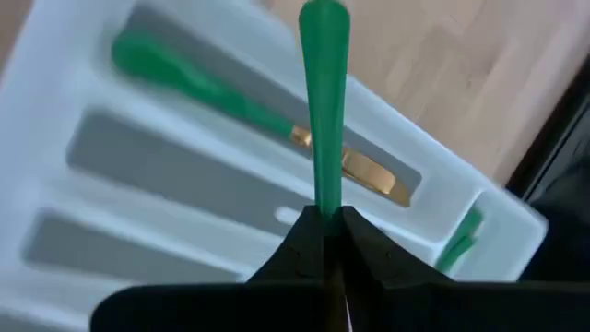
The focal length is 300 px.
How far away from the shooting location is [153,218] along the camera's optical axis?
0.176m

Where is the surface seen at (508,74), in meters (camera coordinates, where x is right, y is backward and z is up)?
(0.186, -0.262, 0.082)

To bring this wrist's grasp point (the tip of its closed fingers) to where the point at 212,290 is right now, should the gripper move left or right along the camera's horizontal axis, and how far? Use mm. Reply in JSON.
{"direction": "left", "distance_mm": 20}

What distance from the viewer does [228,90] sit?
0.165m

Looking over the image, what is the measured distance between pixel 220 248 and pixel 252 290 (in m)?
0.178

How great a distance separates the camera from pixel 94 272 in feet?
0.571

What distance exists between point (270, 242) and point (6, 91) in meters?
0.163

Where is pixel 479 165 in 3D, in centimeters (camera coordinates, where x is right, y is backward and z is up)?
(17.8, -29.0, 0.2)

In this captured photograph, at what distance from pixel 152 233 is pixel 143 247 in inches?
0.47

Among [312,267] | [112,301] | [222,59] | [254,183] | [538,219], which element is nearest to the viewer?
[112,301]

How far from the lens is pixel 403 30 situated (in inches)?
8.15

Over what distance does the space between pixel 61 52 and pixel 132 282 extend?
13.4 cm

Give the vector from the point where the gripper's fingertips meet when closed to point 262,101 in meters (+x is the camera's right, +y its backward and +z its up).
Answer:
(-0.031, -0.071, 0.058)

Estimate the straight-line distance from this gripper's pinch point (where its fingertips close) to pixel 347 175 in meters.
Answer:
0.117

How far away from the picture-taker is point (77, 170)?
154mm

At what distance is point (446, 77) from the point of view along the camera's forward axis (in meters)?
0.236

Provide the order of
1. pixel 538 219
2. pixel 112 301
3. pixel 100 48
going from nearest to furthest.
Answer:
pixel 112 301 → pixel 100 48 → pixel 538 219

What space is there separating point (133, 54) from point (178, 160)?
6.0 centimetres

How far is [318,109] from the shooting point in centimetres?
11.7

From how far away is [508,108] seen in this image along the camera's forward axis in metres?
0.277

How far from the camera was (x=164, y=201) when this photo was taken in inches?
6.95

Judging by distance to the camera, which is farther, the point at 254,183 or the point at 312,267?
the point at 254,183

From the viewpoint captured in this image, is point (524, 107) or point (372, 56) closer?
point (372, 56)

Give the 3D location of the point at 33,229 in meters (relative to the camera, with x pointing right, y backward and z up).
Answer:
(-0.137, -0.154, -0.032)

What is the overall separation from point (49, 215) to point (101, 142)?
4.7cm

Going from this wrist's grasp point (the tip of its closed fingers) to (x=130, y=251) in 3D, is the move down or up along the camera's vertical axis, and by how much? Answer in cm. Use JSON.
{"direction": "down", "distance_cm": 3.2}

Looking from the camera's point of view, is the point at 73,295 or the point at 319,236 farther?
the point at 73,295
